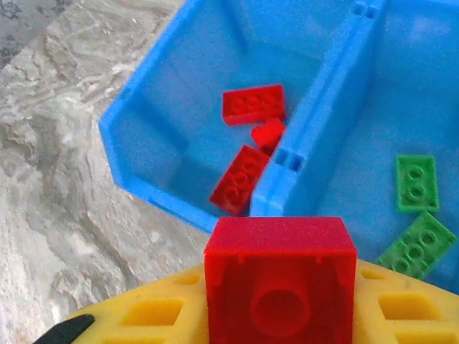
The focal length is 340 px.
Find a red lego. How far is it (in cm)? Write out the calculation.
Position in the image: (281, 273)
Edge pixels: (206, 287), (353, 287)
Span in the image = 353 − 206 = 147 px
Physical span ≈ 3.0 cm
Depth = focal length × physical span / span in the image = 340 × 3.0 / 147 = 6.9 cm
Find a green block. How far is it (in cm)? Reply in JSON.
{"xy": [425, 241], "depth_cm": 27.2}
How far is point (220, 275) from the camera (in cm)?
6.7
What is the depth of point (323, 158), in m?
0.263
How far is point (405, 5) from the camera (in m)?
0.267
